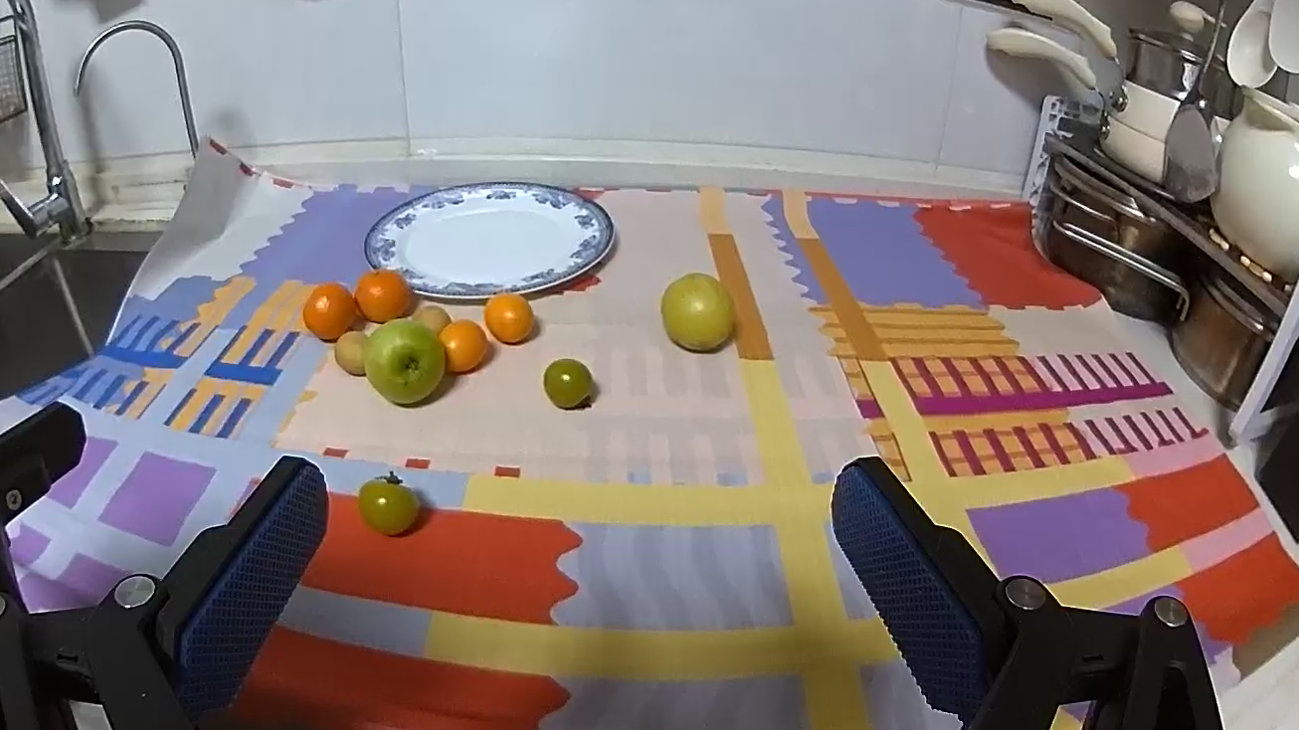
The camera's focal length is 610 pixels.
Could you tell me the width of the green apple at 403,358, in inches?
1.9in

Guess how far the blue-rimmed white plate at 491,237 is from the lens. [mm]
548mm

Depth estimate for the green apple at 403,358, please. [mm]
339mm

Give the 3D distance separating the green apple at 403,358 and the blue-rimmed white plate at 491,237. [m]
0.226m

